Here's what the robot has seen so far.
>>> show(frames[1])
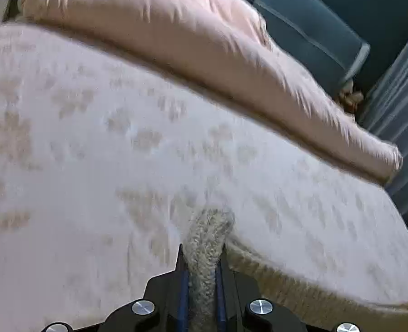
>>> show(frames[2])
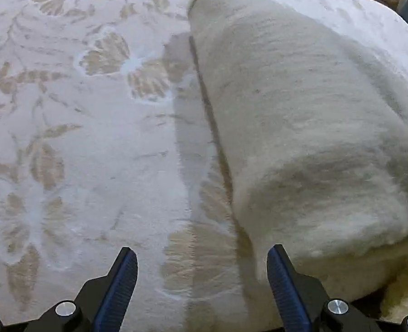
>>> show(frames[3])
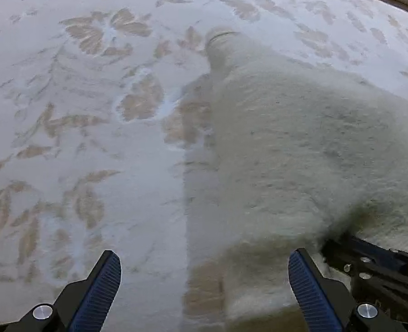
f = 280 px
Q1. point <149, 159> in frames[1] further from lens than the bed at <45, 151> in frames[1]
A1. yes

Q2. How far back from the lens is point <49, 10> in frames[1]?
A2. Looks like 22.9in.

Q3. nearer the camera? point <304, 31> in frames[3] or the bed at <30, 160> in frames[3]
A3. The bed at <30, 160> in frames[3] is closer to the camera.

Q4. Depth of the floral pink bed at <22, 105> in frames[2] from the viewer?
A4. Approximately 7.3in.

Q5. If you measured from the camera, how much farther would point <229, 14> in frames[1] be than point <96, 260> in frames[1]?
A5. That's about 36.1in.

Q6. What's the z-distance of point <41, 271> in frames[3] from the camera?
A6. Close to 7.0in.

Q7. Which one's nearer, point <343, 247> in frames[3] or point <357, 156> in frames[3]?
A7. Pretty sure it's point <343, 247> in frames[3].

